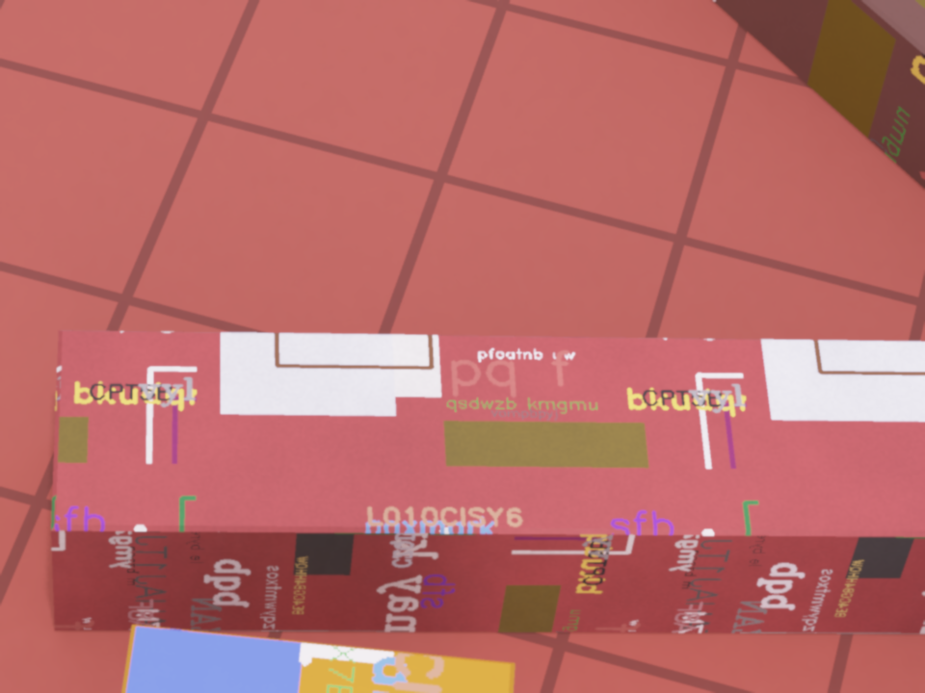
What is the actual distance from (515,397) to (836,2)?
13.3 cm

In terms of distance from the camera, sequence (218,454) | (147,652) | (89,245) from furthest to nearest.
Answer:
(89,245)
(218,454)
(147,652)

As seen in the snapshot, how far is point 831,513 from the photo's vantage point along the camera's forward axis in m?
0.59

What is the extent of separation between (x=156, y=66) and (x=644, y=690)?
7.15 inches

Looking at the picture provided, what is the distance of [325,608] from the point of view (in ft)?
1.96

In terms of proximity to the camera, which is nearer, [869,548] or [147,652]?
[147,652]

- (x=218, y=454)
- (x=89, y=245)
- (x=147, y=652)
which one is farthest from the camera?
(x=89, y=245)

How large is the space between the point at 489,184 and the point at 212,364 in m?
0.10

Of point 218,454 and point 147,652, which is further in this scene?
point 218,454

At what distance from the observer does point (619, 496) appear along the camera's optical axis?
1.922 ft

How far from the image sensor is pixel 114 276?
652 mm

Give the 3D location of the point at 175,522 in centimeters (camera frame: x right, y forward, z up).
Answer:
(-5.2, 57.4, -3.2)

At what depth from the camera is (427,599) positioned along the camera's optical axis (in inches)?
23.47

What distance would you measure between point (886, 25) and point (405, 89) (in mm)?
105

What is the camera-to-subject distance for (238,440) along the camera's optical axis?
58.6 centimetres

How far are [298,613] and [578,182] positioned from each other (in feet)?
0.42

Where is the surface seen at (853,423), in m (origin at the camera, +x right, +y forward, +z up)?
(0.074, 0.600, -0.014)

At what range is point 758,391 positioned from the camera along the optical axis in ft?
1.98

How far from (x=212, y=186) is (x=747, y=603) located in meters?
0.15

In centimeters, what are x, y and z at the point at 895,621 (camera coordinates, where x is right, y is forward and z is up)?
(8.3, 61.0, -5.3)

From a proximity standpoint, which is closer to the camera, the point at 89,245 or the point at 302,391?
the point at 302,391

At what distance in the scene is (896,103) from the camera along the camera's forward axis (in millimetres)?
676

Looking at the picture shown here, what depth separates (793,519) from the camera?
0.59 meters
